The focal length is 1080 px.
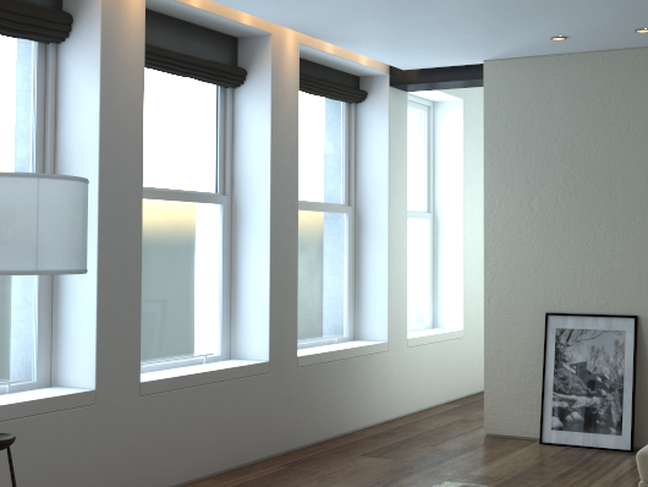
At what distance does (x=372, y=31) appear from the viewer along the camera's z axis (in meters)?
7.57

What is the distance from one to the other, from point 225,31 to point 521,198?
2696 mm

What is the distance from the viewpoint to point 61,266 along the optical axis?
13.2 feet

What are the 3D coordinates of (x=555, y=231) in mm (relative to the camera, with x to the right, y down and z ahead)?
(1796, -92, 8404)

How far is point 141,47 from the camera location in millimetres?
6387

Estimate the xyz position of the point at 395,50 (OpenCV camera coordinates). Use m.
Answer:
(0.55, -1.48, 8.30)

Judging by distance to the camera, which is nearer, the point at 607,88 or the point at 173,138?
the point at 173,138

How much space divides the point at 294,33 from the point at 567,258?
271 centimetres

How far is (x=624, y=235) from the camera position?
815cm

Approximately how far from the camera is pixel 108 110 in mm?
6131

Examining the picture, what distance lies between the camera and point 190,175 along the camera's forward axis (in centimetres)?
746

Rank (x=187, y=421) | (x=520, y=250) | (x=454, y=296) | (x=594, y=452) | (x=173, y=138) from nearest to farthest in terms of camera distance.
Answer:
(x=187, y=421) < (x=173, y=138) < (x=594, y=452) < (x=520, y=250) < (x=454, y=296)

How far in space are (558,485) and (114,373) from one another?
2.84 meters

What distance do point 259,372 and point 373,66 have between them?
118 inches

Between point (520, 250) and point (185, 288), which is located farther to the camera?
point (520, 250)

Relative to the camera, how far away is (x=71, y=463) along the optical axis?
589 centimetres

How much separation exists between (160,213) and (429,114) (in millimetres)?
4668

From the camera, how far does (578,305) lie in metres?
8.32

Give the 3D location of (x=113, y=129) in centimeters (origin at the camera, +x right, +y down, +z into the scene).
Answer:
(-120, -65, 617)

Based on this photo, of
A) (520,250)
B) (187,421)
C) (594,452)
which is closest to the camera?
(187,421)

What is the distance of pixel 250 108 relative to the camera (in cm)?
777

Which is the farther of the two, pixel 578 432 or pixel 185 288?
pixel 578 432

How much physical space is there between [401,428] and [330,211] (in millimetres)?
1894
